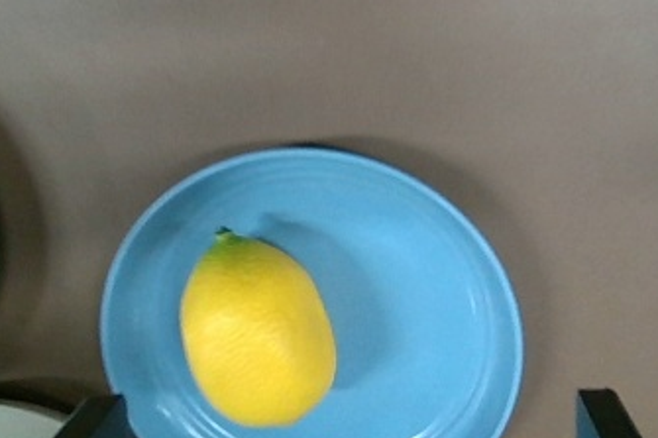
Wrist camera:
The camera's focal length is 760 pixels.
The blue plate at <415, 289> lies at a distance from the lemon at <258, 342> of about 8 centimeters.
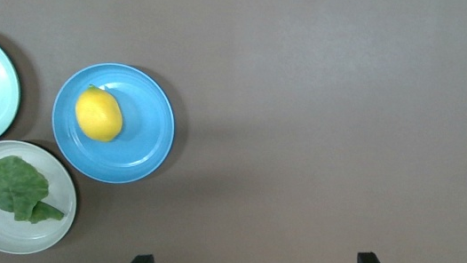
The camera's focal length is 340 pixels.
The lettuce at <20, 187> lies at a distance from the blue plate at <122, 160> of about 17 centimeters.
